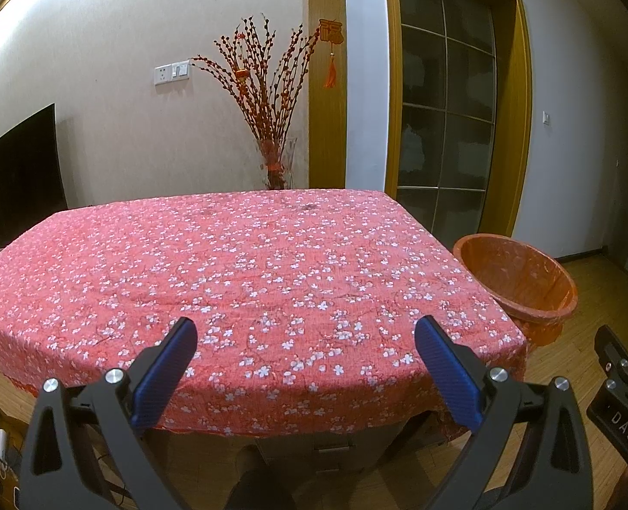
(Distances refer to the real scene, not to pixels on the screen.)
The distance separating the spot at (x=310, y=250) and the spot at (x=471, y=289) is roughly 0.244 meters.
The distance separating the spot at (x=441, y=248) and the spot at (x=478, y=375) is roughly 0.395 meters.
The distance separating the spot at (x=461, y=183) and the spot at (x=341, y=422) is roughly 1.760 meters.
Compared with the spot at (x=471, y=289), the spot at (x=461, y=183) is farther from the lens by 1.232 meters.
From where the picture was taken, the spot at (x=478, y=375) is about 0.068 meters away.
